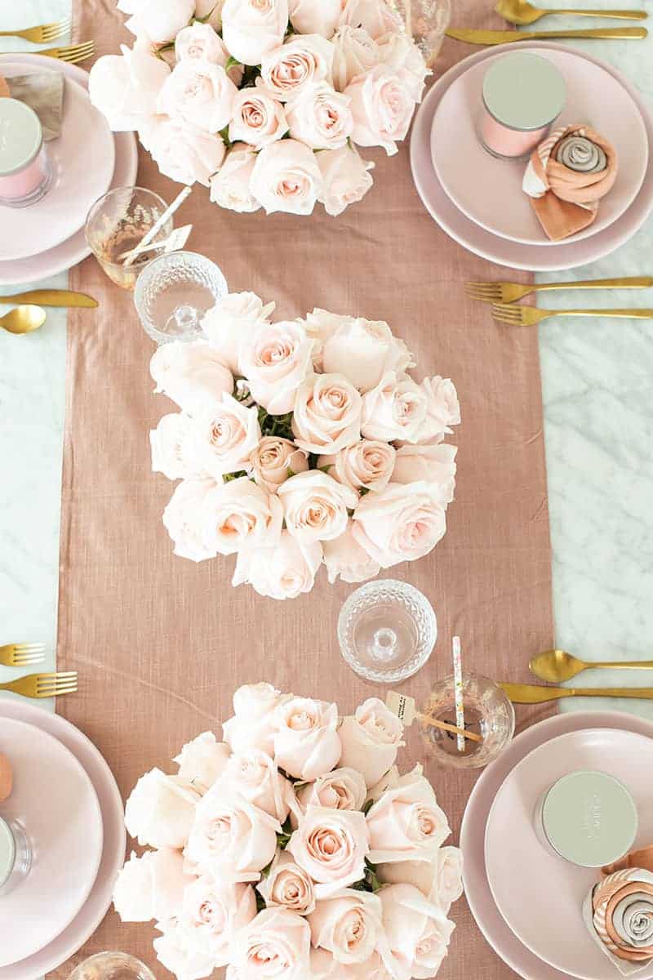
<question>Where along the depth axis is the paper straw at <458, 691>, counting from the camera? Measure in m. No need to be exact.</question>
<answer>1.43m</answer>
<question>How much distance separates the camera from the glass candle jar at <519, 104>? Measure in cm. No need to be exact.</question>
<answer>155cm</answer>
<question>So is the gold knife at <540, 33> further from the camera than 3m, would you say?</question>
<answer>no</answer>
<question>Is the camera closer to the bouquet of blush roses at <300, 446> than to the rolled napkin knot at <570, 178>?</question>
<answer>yes</answer>
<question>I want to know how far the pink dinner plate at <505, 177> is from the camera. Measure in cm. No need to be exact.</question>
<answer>160cm</answer>
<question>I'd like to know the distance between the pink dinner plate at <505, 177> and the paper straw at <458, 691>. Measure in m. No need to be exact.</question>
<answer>0.55m</answer>
